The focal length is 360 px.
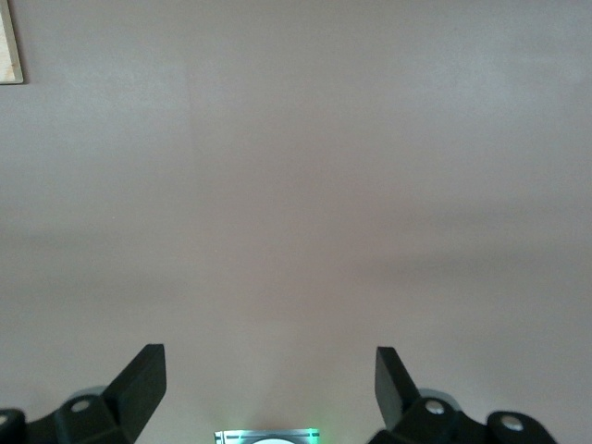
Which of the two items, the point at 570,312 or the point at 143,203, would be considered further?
the point at 570,312

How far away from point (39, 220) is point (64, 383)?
0.303m

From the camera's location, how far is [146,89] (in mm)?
516

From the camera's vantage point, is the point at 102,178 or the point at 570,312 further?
the point at 570,312

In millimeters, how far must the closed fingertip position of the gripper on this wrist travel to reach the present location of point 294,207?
406

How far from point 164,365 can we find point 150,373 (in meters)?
0.017

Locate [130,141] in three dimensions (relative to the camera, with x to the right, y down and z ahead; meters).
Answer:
(-0.252, -0.122, 0.535)

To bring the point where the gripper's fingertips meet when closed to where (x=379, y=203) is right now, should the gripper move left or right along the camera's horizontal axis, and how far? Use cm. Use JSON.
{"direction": "right", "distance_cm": 13.8}

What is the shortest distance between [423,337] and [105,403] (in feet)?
1.951

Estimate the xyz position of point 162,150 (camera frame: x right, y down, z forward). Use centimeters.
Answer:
(-20.5, -11.0, 53.8)

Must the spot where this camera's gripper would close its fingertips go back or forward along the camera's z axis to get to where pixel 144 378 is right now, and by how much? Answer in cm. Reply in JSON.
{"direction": "back", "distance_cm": 3.5}

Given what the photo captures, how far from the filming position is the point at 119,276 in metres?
0.589

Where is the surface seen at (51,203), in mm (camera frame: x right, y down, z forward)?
(-389, -32, 558)

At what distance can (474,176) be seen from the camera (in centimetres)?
54.9

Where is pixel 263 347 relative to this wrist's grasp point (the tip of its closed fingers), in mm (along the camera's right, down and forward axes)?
(-51, 156, 459)

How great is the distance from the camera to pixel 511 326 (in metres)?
0.614

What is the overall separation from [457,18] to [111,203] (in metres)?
0.578

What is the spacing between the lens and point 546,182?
0.552 meters

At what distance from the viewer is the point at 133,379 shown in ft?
0.396

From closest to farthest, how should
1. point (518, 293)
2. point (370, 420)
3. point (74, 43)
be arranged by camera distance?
1. point (74, 43)
2. point (518, 293)
3. point (370, 420)

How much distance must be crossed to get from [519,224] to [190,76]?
1.822 ft

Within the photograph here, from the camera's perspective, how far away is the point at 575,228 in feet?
1.872

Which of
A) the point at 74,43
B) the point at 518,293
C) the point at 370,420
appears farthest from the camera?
the point at 370,420

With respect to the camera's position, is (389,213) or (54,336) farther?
(54,336)

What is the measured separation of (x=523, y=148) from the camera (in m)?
0.539

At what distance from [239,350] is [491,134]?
538mm

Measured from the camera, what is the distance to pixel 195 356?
627mm
